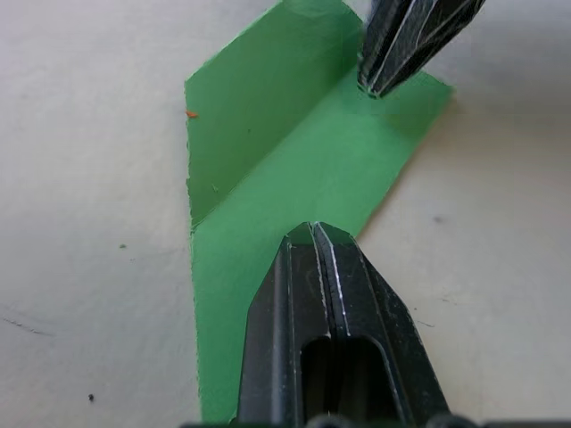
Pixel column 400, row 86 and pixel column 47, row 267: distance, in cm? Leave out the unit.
12.9

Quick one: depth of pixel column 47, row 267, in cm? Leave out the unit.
9.3

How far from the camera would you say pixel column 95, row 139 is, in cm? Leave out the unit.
11.5

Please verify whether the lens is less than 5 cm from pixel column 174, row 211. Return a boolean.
false

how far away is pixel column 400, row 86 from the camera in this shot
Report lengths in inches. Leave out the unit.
5.1

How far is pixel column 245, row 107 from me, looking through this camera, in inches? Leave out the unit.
4.6

